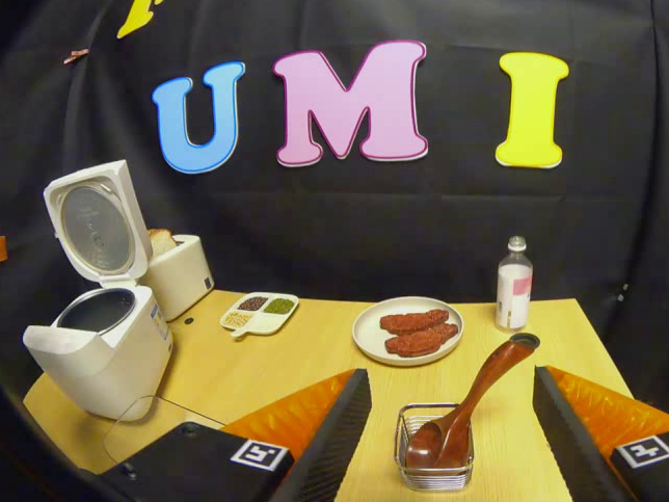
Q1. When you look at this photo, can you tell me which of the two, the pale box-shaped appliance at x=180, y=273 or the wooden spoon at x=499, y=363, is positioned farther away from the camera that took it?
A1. The pale box-shaped appliance.

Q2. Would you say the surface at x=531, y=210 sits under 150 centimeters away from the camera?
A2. Yes.

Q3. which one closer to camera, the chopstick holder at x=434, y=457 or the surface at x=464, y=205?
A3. The chopstick holder at x=434, y=457.

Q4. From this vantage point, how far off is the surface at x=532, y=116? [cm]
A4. 56.8 centimeters.

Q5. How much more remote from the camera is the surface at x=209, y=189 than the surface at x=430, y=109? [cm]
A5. 22.8 centimeters.

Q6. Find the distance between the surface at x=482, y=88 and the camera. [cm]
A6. 57.7 centimeters.

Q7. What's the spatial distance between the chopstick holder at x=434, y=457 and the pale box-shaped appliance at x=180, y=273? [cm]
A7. 71.8 centimeters.

